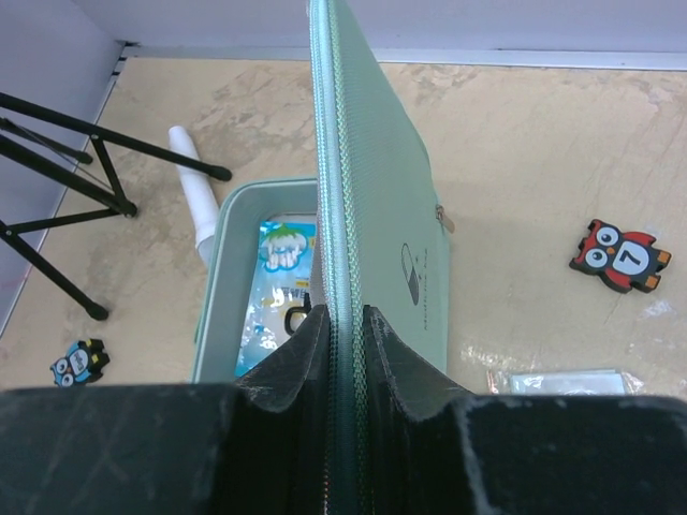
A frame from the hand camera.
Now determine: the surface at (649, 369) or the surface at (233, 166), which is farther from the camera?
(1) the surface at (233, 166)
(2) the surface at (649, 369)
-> (1)
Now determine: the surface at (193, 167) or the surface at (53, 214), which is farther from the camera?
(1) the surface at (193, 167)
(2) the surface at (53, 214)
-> (2)
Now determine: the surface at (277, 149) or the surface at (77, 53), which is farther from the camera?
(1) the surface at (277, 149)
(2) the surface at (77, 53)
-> (2)
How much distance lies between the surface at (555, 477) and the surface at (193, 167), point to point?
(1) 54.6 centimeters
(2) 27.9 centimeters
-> (1)
